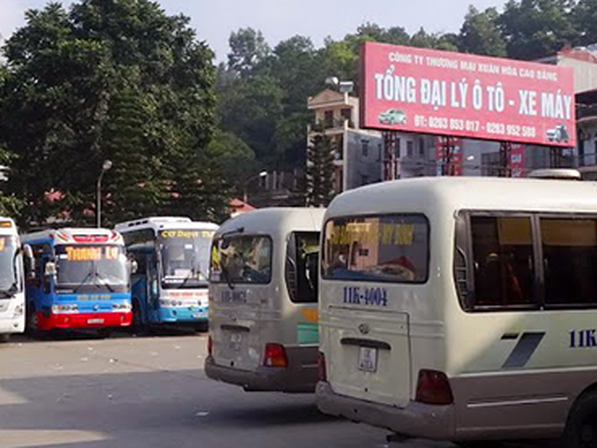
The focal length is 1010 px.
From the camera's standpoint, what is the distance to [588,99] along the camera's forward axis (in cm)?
6068

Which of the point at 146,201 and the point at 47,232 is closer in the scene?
the point at 47,232

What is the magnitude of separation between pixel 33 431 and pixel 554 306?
5.60 m

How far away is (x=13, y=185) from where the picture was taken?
4582 cm

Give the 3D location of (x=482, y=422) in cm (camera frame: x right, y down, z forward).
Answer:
(141, 153, 792)

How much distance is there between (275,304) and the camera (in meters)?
10.8

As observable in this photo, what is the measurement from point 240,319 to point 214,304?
0.71m

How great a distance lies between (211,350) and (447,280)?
4.63 m

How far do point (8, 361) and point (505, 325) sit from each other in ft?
41.6

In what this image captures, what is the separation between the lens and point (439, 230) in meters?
8.07

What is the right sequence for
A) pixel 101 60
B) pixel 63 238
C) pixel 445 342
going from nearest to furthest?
1. pixel 445 342
2. pixel 63 238
3. pixel 101 60

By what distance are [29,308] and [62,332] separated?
3.43ft

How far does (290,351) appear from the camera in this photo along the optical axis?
10702 mm

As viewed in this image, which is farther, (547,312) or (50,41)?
(50,41)

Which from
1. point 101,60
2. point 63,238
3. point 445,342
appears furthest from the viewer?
point 101,60

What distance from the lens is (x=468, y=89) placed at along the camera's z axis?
98.8 feet

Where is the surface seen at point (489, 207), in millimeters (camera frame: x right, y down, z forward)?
(1543, -132, 8341)

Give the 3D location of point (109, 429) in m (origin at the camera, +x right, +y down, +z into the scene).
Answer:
(-2.03, 2.21, 10.72)

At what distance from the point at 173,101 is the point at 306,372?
3764 centimetres

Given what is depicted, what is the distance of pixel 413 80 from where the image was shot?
28.5m

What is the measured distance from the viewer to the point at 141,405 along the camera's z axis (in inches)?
496

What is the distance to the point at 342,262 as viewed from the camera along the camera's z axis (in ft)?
29.7

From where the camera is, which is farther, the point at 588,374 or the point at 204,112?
the point at 204,112
